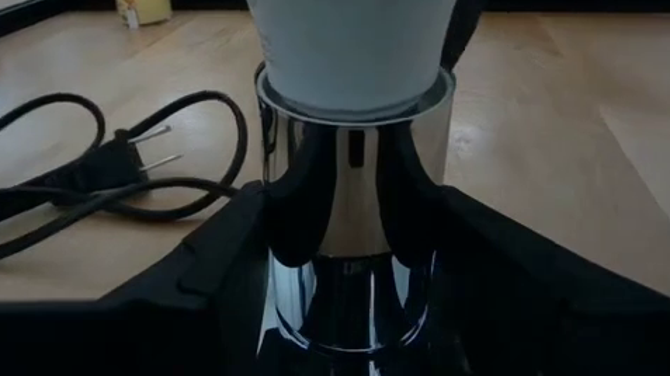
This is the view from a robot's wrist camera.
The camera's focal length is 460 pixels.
[request] how far sideways is the plug at (125, 157) from the tool tip
[reply] left: 9.0 cm
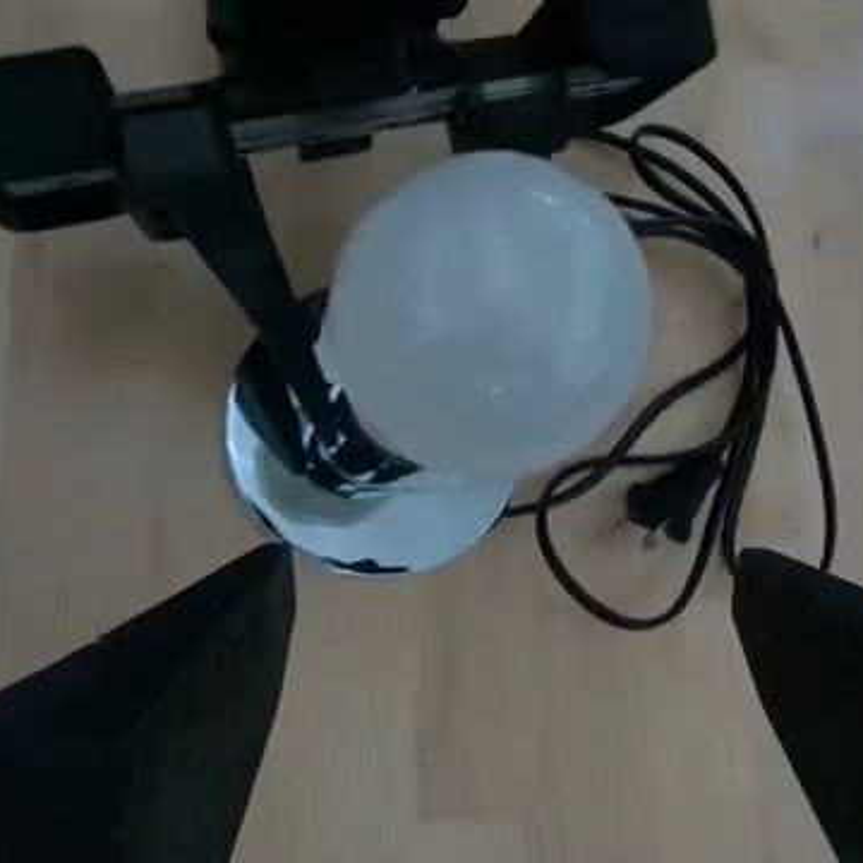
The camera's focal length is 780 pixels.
[request] how far sideways is the globe at (487, 298) from the tool tip
[reply] left: 0.3 cm
